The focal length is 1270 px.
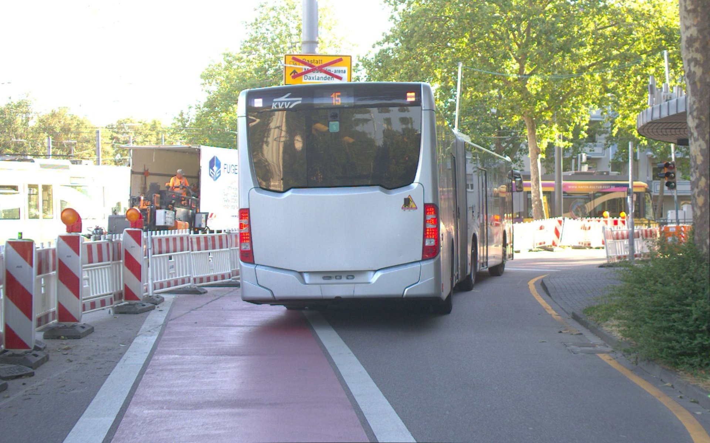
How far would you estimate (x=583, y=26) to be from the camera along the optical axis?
45.1 meters

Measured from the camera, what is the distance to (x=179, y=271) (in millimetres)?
20782

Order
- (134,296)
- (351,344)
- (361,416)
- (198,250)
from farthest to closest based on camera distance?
(198,250) > (134,296) > (351,344) > (361,416)

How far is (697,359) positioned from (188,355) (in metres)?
5.05

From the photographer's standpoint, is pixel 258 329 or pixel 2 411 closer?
pixel 2 411

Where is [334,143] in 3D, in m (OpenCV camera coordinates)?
(-0.21, -0.88, 15.09)

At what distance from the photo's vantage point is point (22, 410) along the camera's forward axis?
958cm

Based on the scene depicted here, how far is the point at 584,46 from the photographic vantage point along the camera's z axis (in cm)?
4535

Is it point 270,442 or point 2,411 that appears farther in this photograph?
point 2,411

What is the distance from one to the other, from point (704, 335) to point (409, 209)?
187 inches

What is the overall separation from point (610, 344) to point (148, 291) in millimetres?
6877

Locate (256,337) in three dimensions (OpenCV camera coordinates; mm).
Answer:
(-1127, 1407, 14897)

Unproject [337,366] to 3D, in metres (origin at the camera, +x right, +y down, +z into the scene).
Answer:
(-0.14, 1.43, 12.17)

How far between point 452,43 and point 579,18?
4.91 m

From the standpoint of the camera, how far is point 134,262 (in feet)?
58.6

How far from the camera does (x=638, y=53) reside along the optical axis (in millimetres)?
47213

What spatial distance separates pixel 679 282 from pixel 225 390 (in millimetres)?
4273

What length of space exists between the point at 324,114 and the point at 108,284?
162 inches

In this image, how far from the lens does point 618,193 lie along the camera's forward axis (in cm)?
6009

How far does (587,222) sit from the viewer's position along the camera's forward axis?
48682 mm

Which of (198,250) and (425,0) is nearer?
(198,250)

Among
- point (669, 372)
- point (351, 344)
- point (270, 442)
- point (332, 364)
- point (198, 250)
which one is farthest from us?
point (198, 250)

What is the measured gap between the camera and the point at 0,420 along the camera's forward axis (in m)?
9.05
